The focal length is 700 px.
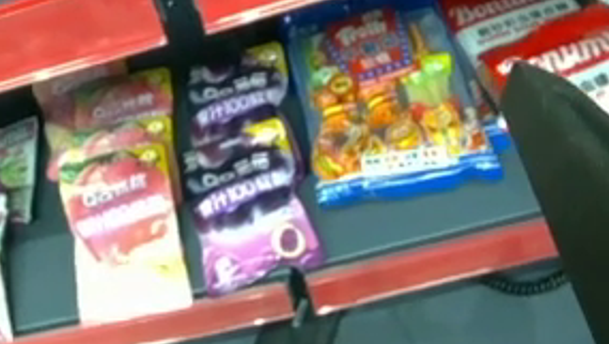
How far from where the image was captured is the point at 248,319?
697 millimetres

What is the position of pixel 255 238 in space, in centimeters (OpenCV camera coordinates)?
(-4.7, 6.1, 66.0)

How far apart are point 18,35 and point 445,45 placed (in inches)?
19.65

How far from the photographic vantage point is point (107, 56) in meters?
0.303

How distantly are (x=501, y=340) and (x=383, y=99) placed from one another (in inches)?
19.21

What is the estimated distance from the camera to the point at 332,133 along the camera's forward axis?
67.5 centimetres

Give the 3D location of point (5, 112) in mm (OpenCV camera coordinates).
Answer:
(-366, -71, 809)

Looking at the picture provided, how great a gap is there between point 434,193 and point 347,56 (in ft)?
0.522

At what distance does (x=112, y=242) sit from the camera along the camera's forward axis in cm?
67.6

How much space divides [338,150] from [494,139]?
0.469ft

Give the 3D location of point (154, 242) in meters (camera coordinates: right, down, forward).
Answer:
(-0.145, 0.069, 0.671)

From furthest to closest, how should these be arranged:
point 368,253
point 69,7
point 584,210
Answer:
point 368,253, point 69,7, point 584,210

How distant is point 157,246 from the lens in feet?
2.201

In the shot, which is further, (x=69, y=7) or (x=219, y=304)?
(x=219, y=304)

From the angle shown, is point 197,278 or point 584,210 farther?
point 197,278

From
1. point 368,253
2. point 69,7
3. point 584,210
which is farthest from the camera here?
point 368,253

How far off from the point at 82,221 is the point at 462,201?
362mm

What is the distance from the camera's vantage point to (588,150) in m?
0.112

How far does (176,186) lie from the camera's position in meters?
0.695

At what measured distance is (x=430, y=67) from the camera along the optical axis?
69.6 cm

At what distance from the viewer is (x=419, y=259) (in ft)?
2.158

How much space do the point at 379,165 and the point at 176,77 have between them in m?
0.247
